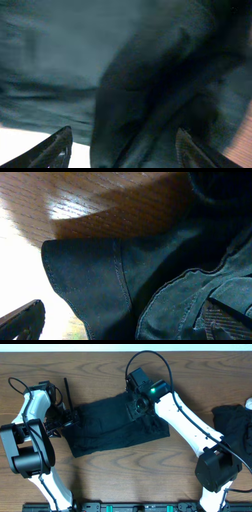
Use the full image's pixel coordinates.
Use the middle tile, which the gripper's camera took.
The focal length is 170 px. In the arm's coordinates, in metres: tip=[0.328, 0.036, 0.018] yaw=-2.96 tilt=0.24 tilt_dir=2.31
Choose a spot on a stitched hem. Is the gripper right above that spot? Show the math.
Stitched hem: pixel (118, 266)
Spot straight below the gripper: (116, 291)
Gap right in the image ≈ 0.001 m
Gap up in the image ≈ 0.018 m
Image right, in the arm's axes = (cos(yaw), sin(yaw)) = (cos(-2.96), sin(-2.96)) = (-0.984, -0.181)
Image up, in the arm's axes = (-sin(yaw), cos(yaw)) = (0.181, -0.984)
Move = gap right × image right + gap up × image up = 0.001 × (-0.984, -0.181) + 0.018 × (0.181, -0.984) = (0.002, -0.018) m
New position = tip + move = (0.328, 0.036) + (0.002, -0.018) = (0.330, 0.018) m
Distance to move = √(0.002² + (-0.018)²) = 0.018 m
Lined up (within 0.02 m)? 0.018 < 0.02, so yes
